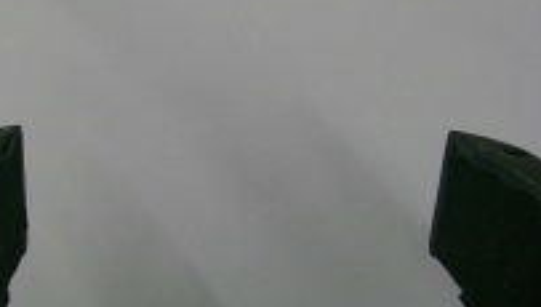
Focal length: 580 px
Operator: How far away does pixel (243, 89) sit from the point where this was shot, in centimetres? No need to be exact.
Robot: around 19 centimetres
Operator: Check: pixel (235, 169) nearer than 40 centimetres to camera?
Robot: yes
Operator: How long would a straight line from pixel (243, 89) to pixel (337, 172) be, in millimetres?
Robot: around 40 millimetres
